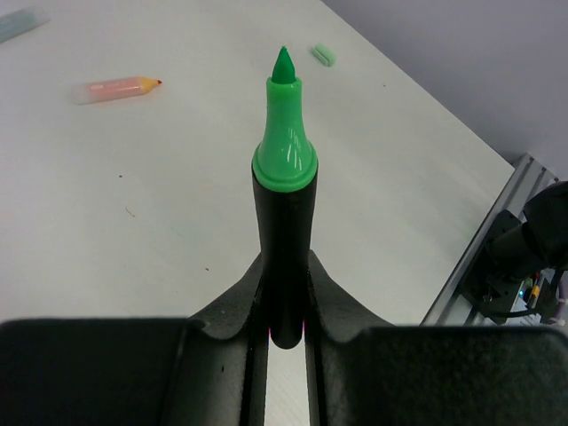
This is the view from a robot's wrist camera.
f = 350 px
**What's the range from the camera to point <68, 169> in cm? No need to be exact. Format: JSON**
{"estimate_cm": 35}

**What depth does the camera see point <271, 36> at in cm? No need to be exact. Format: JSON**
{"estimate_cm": 59}

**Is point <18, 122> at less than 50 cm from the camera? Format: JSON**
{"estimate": true}

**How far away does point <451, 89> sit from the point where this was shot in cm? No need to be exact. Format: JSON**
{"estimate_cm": 70}

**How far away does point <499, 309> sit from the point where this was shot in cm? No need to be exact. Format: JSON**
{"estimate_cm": 44}

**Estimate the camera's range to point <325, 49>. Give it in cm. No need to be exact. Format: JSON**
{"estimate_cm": 60}

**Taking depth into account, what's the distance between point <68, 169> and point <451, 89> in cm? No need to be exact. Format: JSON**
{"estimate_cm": 68}

